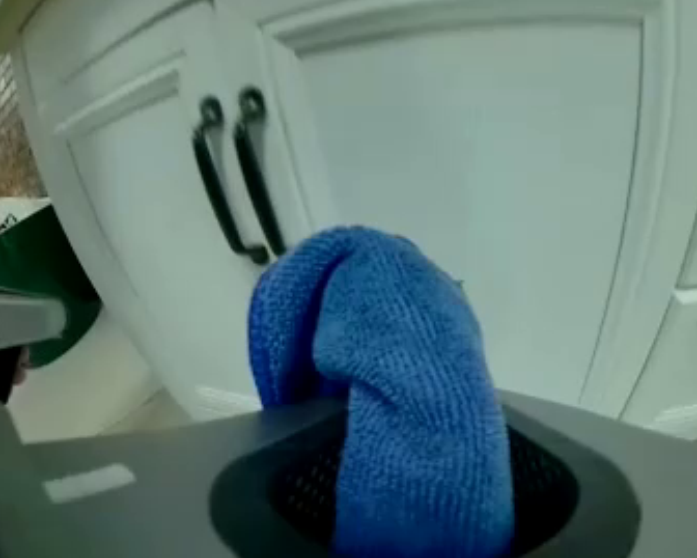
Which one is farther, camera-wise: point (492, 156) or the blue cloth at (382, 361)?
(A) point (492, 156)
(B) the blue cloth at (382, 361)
(A) point (492, 156)
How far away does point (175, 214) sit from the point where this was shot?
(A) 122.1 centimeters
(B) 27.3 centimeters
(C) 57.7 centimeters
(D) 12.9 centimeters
(B) 27.3 centimeters
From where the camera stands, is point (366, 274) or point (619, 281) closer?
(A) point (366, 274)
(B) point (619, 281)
(A) point (366, 274)
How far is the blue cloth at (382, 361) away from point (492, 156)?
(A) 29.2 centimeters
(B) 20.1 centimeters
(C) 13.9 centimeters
(C) 13.9 centimeters
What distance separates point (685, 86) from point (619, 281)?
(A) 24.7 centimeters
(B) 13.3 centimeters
(B) 13.3 centimeters
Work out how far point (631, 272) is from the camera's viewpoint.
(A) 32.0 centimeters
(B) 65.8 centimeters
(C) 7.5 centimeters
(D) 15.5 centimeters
(D) 15.5 centimeters
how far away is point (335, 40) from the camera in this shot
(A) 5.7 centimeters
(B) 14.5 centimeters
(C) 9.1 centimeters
(B) 14.5 centimeters
